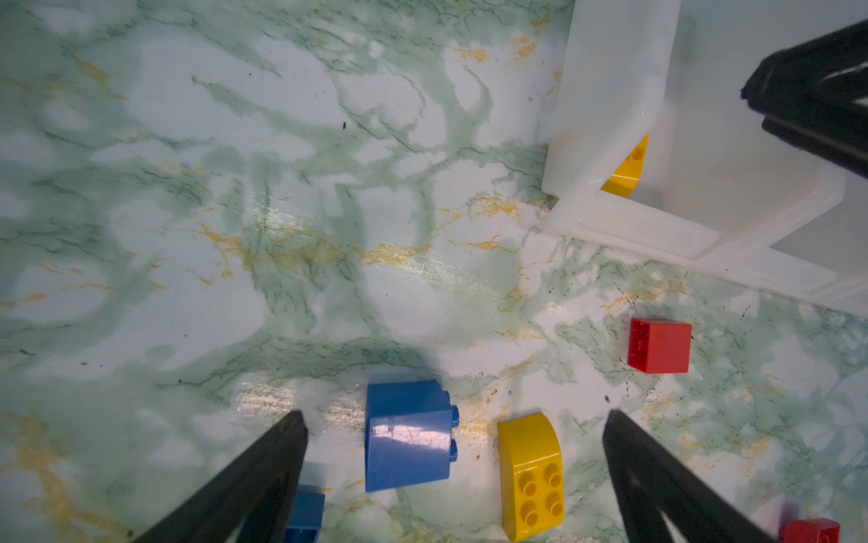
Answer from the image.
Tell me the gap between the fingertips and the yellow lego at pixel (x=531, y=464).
11.2 centimetres from the fingertips.
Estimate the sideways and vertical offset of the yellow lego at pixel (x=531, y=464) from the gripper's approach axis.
To line the gripper up with the yellow lego at pixel (x=531, y=464) in its own frame, it should move 4.7 centimetres to the right and 9.2 centimetres down.
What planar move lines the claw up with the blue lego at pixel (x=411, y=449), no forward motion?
1.7 centimetres to the left and 5.1 centimetres down, roughly.
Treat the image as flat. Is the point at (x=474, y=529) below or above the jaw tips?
In the image, the point at (x=474, y=529) is below the jaw tips.
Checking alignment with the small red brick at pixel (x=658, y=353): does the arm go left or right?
I'd say right.
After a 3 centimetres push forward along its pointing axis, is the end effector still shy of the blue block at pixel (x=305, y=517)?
no
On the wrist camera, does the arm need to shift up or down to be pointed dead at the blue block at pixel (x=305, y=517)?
Go down to aim at the blue block at pixel (x=305, y=517).
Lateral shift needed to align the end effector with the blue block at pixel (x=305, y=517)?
Approximately 6.7 centimetres to the left.
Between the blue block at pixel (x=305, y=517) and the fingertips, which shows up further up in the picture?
The fingertips are further up in the picture.
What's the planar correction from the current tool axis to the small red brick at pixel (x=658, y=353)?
To center the small red brick at pixel (x=658, y=353) on the tool axis, the gripper moves 14.0 centimetres to the right and 6.1 centimetres down.
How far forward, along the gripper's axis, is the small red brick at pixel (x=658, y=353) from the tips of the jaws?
Around 9.1 centimetres forward.
